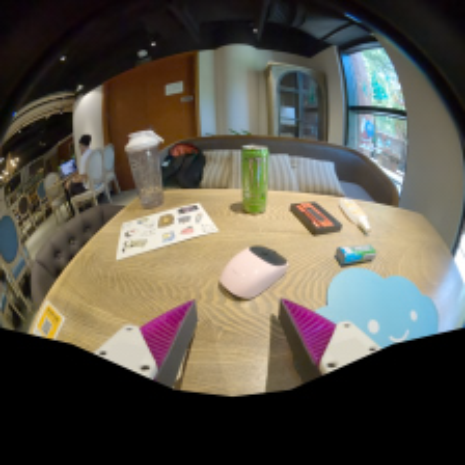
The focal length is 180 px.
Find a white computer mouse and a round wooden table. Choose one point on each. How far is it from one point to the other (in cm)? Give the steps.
White computer mouse: at (252, 270), depth: about 22.9 cm
Round wooden table: at (208, 312), depth: about 21.0 cm
Offset in the image plane: about 7.5 cm
Depth offset = 22.9 - 21.0 = 1.9 cm
Total distance = sqrt(offset in the image plane^2 + depth offset^2) = sqrt(7.5^2 + 1.9^2) = 7.7 cm
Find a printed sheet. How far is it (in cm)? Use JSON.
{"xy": [165, 227], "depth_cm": 38.3}
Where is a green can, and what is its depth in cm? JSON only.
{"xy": [254, 177], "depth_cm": 36.6}
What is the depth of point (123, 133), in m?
2.457
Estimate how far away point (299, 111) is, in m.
1.908
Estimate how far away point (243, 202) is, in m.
0.414
